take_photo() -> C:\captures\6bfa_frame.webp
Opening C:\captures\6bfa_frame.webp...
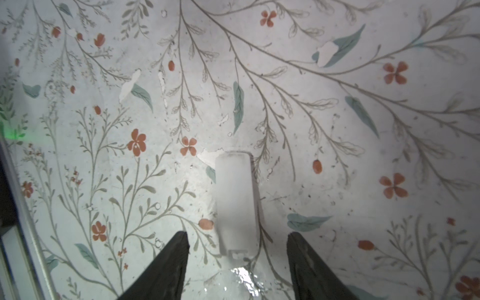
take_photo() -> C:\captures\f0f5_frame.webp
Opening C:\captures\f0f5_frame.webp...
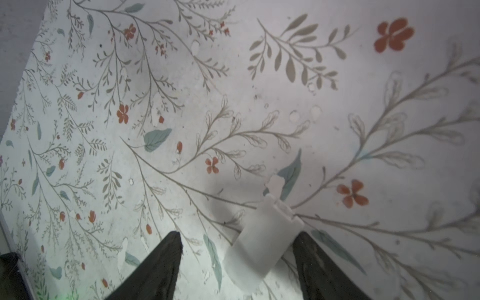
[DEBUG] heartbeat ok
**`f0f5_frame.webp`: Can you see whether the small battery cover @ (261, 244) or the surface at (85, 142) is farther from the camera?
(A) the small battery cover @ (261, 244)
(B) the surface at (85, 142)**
B

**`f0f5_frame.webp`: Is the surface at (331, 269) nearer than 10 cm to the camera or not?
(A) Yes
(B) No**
A

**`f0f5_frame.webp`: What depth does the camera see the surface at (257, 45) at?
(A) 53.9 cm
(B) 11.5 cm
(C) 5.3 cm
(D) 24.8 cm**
B

